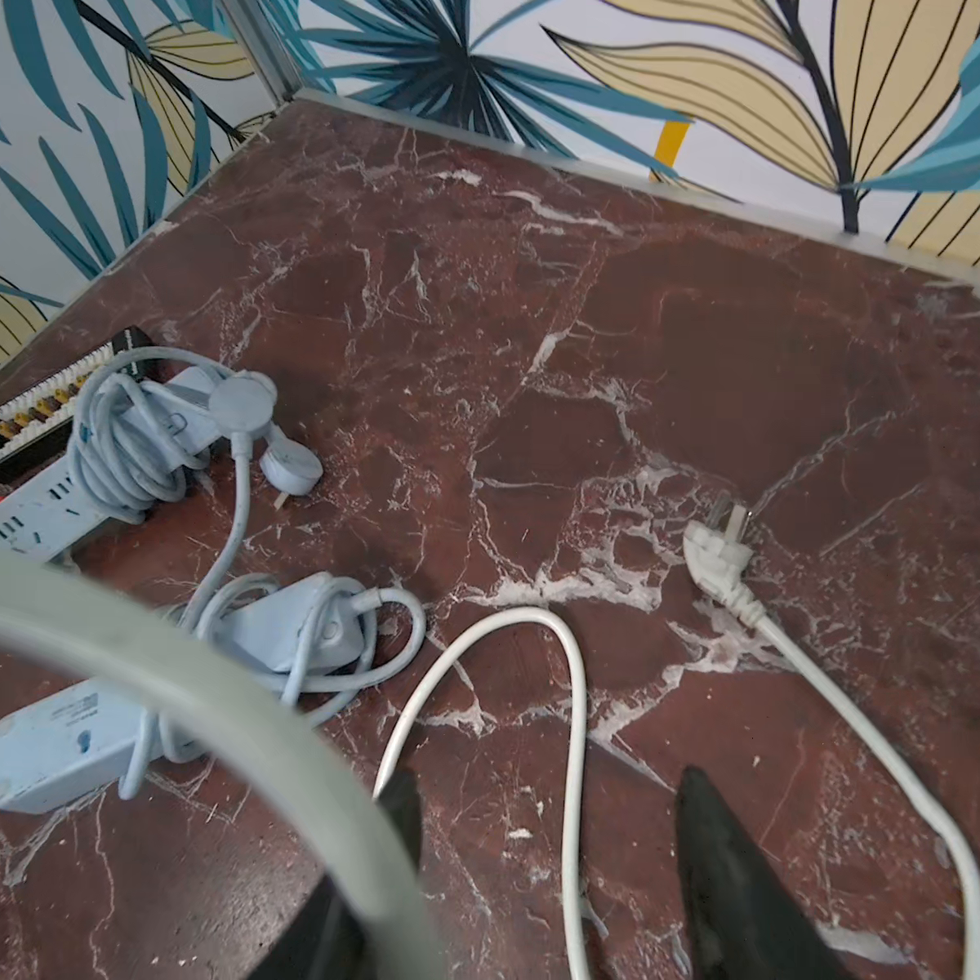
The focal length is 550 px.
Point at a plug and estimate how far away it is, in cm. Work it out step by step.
Location: (714, 553)
Edges: (689, 573), (749, 562)
Apparent size = sqrt((749 - 689)^2 + (573 - 562)^2) = 61 px
Real size ≈ 3.0 cm
Depth = focal length * real size / apparent size = 550 * 3.0 / 61 = 27.0 cm
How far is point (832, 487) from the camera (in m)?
0.307
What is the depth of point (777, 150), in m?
0.395
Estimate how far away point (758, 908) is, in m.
0.065
